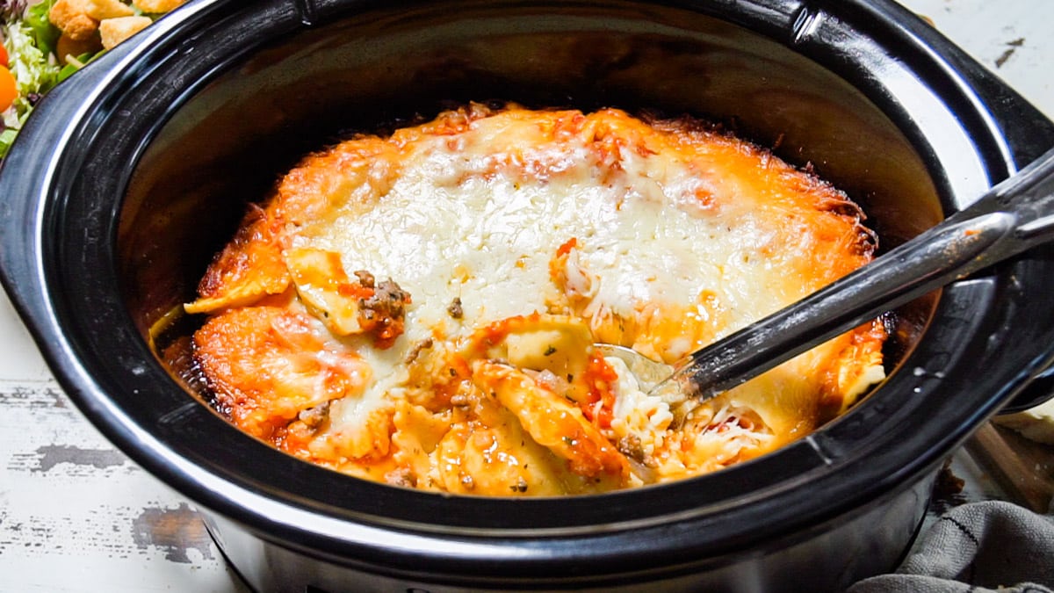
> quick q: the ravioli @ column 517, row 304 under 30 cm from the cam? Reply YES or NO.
NO
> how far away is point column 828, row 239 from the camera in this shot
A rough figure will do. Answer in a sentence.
The camera is 54 cm from point column 828, row 239.
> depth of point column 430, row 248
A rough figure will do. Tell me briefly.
Depth: 54 cm.
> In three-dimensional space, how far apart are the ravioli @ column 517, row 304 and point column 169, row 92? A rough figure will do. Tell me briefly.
Around 15 cm.
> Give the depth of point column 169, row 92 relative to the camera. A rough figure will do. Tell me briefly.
53 cm or so.
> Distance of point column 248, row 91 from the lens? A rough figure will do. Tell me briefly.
Maybe 56 cm.
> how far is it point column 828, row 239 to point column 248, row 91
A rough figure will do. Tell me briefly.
roughly 22 cm
